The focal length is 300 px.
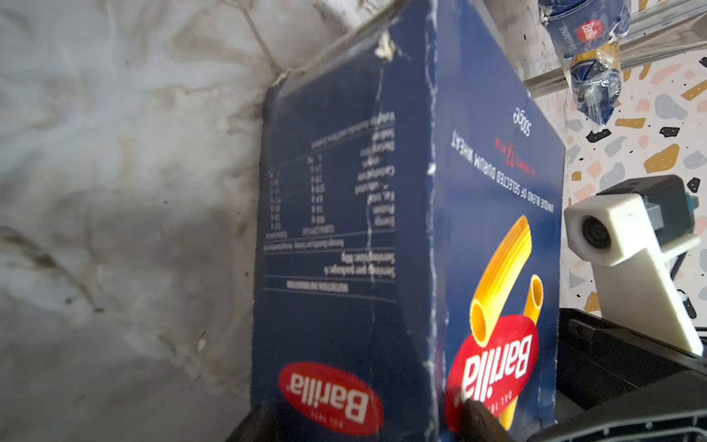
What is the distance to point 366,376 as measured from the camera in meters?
0.07

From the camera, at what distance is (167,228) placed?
0.09m

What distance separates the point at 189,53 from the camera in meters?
0.10

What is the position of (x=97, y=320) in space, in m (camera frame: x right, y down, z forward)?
(-0.062, 0.023, 0.077)

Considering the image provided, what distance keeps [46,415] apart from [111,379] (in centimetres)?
1.2

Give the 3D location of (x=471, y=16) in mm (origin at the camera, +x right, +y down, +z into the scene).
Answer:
(32, -50, 83)

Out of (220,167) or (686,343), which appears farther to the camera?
(686,343)

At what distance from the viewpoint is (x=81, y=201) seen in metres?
0.08

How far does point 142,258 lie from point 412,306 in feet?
0.24

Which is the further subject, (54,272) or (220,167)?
(220,167)

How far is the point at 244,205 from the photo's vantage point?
0.11 meters

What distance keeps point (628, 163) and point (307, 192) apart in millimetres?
807

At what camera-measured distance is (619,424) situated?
0.353 feet

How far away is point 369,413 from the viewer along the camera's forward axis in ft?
0.23

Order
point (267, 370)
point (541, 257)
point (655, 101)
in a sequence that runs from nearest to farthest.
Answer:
point (267, 370) < point (541, 257) < point (655, 101)

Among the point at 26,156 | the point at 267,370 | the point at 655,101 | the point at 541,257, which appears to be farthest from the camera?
the point at 655,101

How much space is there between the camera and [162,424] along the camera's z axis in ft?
0.28

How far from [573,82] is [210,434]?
34.7 cm

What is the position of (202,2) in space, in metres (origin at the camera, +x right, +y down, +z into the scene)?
(-0.045, -0.062, 0.101)

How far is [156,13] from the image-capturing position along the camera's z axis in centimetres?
9.2

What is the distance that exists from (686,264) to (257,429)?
80.1 centimetres

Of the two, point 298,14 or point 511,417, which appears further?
point 298,14
